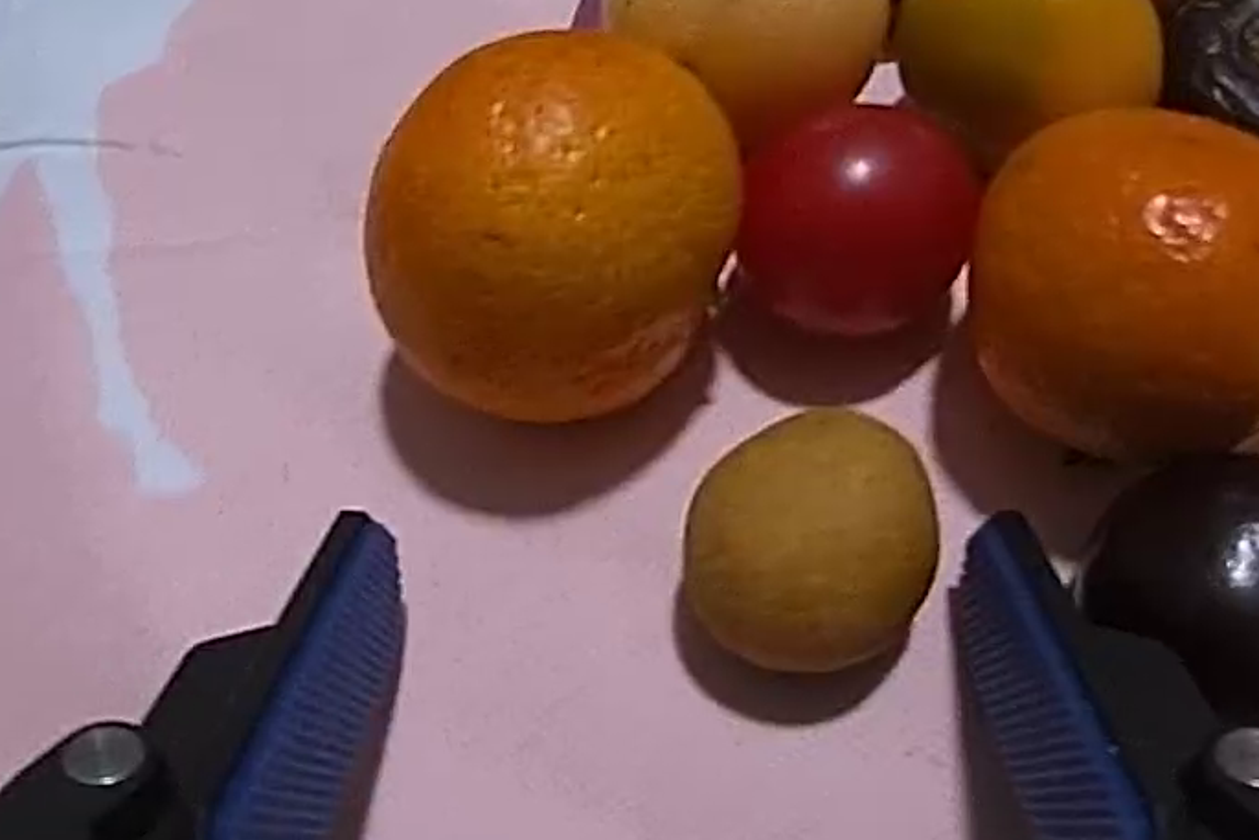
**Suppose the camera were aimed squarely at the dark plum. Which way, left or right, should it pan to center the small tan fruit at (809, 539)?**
left

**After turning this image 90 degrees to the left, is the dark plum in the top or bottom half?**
top

